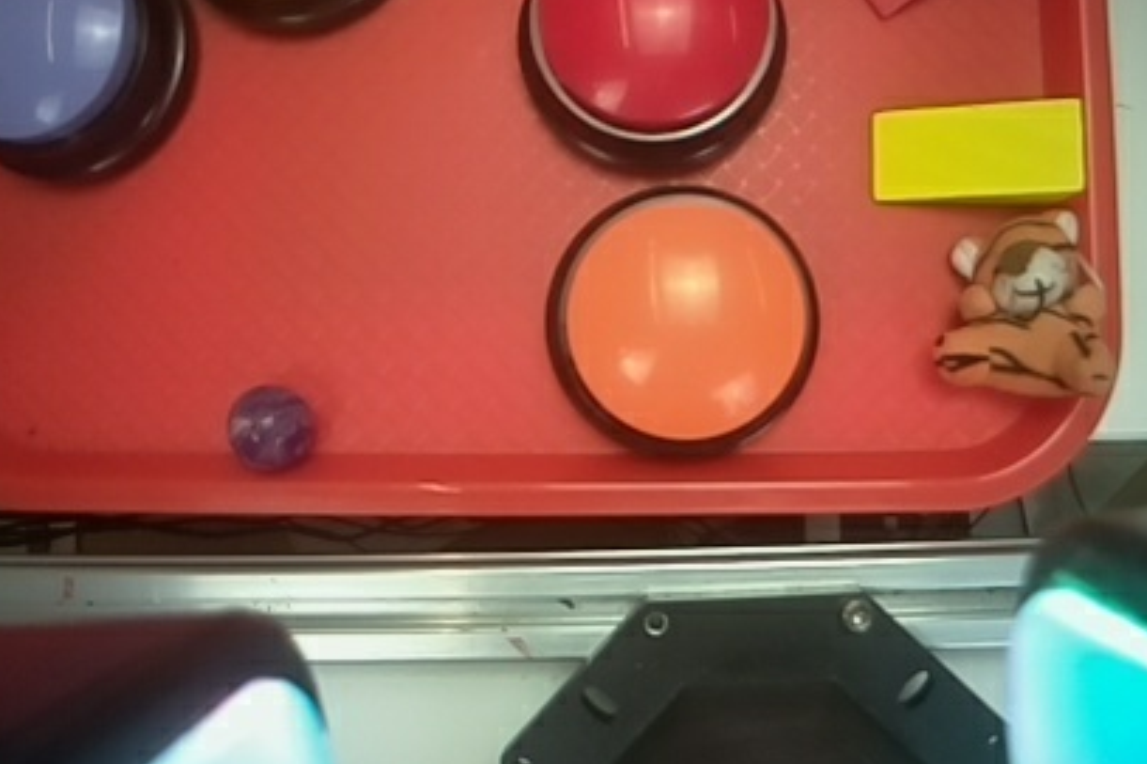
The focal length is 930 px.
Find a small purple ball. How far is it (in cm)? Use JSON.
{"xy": [274, 427], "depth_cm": 28.1}
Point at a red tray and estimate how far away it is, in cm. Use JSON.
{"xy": [387, 241], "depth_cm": 30.4}
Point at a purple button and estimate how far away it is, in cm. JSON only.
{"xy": [35, 38], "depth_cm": 27.4}
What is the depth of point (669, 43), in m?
0.274
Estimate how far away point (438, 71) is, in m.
0.307
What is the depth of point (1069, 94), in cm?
30.2
